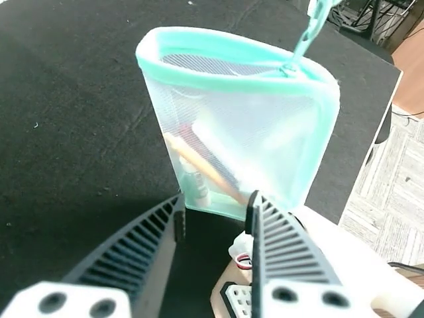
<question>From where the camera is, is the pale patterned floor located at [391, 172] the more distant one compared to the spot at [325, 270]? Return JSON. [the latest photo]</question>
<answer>{"value": true}</answer>
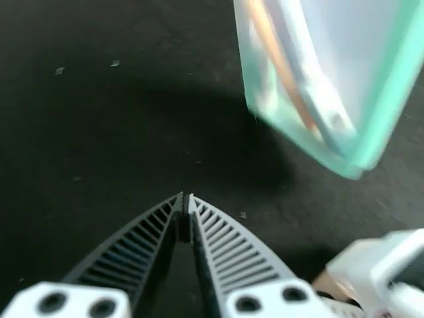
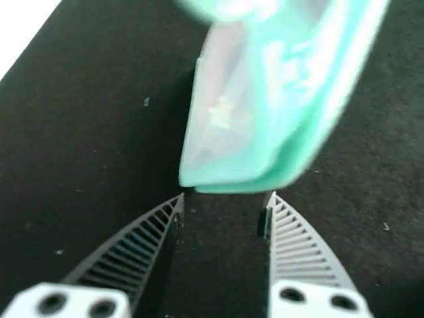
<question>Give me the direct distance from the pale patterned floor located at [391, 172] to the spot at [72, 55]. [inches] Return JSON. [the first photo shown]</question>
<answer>{"value_in": 62.2}</answer>
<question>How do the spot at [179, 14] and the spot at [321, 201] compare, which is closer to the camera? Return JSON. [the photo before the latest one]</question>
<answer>{"value": "spot at [321, 201]"}</answer>
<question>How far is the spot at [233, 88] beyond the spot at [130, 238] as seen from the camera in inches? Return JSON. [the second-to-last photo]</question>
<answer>{"value_in": 7.9}</answer>
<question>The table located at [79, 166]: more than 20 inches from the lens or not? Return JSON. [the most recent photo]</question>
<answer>{"value": false}</answer>
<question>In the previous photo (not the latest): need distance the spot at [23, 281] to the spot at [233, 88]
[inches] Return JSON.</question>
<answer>{"value_in": 10.0}</answer>
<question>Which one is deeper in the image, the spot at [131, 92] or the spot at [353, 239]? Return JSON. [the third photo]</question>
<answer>{"value": "spot at [131, 92]"}</answer>
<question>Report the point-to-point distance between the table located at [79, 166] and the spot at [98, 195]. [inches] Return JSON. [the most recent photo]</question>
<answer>{"value_in": 1.4}</answer>
